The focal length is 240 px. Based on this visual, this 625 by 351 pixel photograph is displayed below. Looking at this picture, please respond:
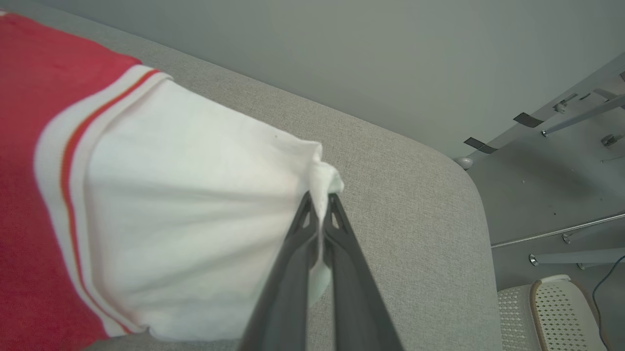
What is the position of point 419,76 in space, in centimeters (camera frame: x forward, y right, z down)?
(40.6, 18.3, -17.1)

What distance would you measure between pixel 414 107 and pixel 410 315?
37.1cm

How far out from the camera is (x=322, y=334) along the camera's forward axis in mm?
190

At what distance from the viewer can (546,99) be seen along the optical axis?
0.365m

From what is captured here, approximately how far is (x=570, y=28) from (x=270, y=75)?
1.547ft

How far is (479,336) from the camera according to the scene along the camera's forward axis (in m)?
0.240

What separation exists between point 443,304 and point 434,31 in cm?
36.0

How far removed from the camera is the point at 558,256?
71.6cm

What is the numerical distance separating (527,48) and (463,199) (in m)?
0.230

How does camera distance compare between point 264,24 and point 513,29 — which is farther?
point 264,24

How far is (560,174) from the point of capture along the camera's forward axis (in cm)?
104.9

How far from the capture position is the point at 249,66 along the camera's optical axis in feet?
1.623

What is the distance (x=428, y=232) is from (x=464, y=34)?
0.286m

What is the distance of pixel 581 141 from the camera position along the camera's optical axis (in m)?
1.237

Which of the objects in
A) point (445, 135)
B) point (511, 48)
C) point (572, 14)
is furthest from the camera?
point (445, 135)

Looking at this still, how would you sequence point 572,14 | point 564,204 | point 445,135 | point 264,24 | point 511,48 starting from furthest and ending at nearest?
point 564,204
point 445,135
point 264,24
point 511,48
point 572,14

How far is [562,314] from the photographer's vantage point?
0.522 m

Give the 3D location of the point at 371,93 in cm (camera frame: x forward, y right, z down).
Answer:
(46.4, 11.6, -16.0)

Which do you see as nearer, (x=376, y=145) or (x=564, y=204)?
(x=376, y=145)

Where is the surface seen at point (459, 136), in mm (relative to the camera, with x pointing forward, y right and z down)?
(484, 300, -80)

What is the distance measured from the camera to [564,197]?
3.223ft

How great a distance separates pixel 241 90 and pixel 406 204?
9.59 inches

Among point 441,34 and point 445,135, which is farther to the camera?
point 445,135
